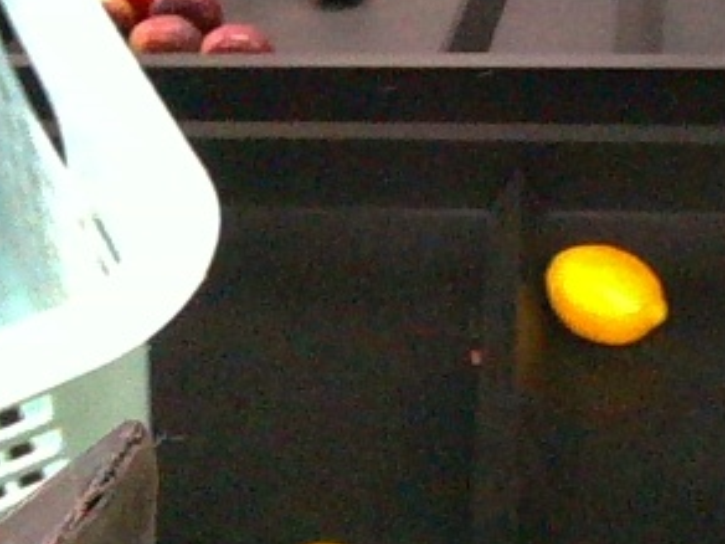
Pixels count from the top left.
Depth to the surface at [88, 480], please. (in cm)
9.1 cm
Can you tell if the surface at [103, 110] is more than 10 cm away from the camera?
yes
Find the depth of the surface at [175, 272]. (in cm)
20.4 cm
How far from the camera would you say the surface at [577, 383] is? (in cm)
63.7 cm
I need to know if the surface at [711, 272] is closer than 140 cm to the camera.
yes
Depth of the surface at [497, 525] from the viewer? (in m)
0.522 m
